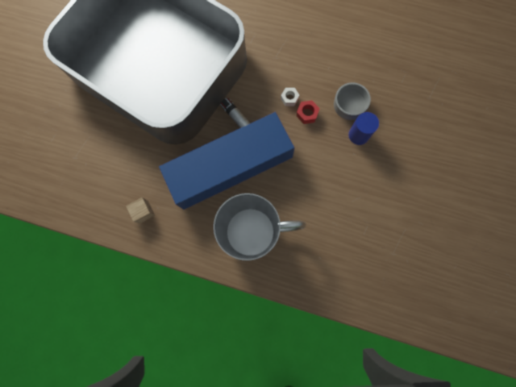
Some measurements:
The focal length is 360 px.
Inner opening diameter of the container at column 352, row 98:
50 mm
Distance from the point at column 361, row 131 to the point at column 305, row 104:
104 mm
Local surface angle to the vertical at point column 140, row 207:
89 degrees
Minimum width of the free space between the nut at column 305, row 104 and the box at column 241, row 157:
38 mm
